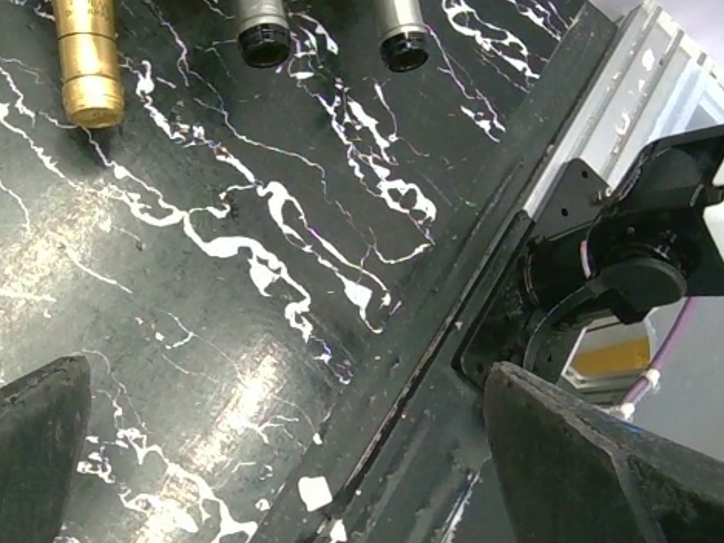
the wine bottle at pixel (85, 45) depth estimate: 314 millimetres.
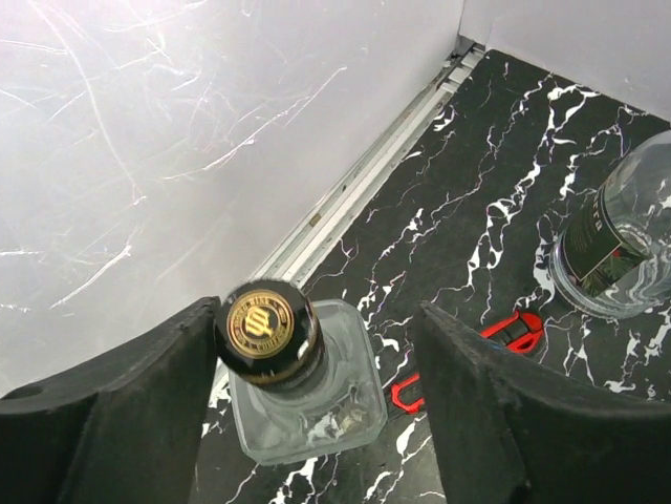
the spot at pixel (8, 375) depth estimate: 265 millimetres.
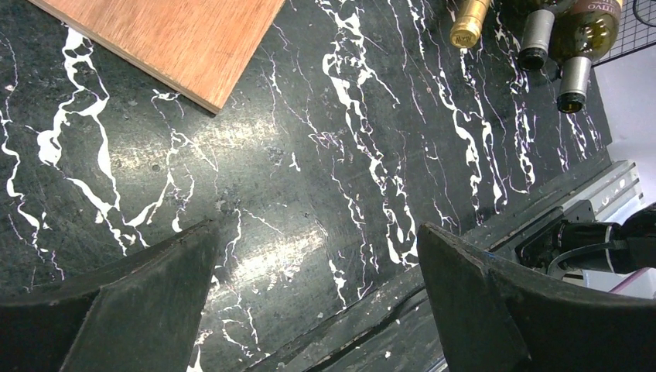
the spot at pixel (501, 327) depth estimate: 81 millimetres.
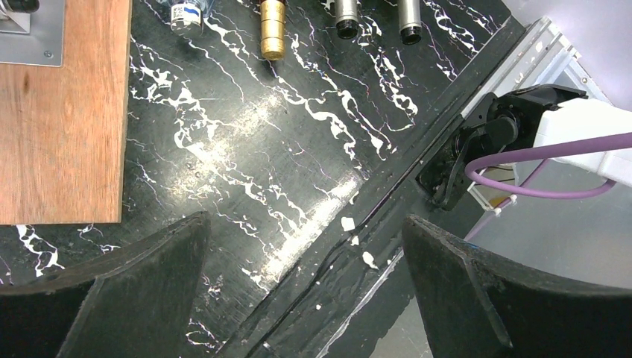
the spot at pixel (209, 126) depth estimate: 397 millimetres.
